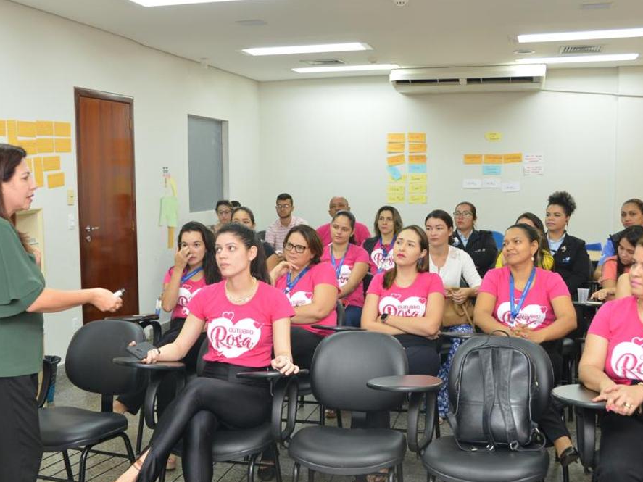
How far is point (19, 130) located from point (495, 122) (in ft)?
19.1

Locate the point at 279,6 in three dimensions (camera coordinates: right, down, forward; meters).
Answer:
(-0.31, -1.73, 5.39)

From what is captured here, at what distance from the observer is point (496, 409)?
2872mm

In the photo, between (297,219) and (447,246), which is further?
(297,219)

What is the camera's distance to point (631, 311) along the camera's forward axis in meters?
2.85

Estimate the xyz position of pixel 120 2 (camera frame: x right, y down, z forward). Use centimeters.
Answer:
(-144, -171, 523)

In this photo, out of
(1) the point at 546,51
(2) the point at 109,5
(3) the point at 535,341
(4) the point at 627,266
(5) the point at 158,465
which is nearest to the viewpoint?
(5) the point at 158,465

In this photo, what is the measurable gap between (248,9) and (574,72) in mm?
4897

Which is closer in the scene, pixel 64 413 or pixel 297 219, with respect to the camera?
pixel 64 413

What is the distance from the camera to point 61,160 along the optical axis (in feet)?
19.0

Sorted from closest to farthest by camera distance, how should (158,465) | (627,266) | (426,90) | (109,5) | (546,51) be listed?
(158,465) → (627,266) → (109,5) → (546,51) → (426,90)

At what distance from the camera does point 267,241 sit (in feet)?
25.3

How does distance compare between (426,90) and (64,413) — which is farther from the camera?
(426,90)

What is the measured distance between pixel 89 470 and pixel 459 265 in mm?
2561

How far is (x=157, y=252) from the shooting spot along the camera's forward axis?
724 cm

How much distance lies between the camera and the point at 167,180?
7417 millimetres

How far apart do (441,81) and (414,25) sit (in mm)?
2696

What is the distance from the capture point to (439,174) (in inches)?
365

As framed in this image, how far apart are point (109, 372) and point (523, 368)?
187 centimetres

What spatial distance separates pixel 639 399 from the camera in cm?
257

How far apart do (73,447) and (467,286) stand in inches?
110

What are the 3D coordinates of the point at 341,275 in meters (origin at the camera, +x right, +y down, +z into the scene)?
(0.14, 0.24, 5.12)

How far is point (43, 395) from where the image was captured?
3.36m
